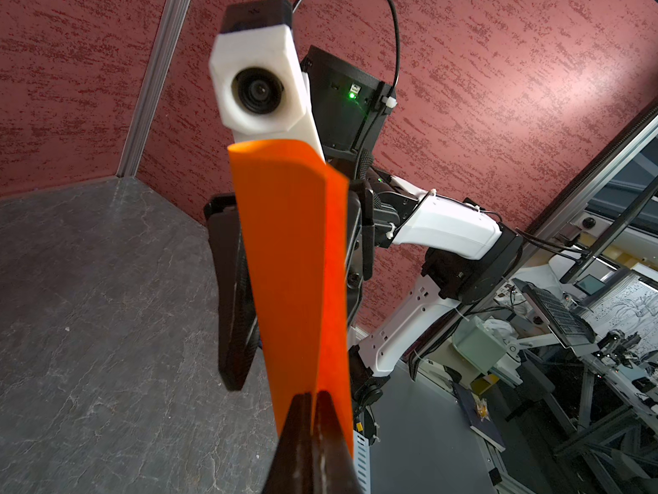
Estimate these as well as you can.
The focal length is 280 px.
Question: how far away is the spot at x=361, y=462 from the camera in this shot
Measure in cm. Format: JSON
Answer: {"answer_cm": 54.5}

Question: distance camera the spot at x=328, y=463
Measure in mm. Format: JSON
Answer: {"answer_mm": 66}

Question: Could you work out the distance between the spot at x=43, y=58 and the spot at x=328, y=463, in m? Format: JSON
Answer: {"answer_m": 0.737}

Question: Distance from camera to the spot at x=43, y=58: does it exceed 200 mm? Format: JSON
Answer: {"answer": true}

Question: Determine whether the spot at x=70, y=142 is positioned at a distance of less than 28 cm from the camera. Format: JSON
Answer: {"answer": false}

